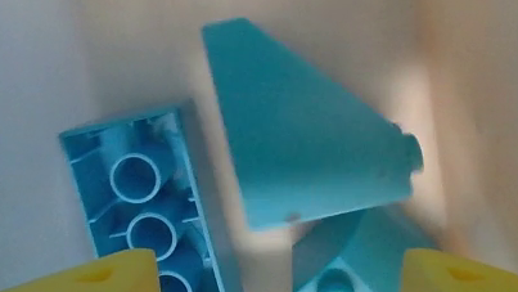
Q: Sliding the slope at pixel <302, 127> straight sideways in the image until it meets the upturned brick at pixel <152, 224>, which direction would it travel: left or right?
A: left
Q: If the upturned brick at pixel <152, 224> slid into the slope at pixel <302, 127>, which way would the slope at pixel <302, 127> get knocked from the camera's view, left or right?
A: right
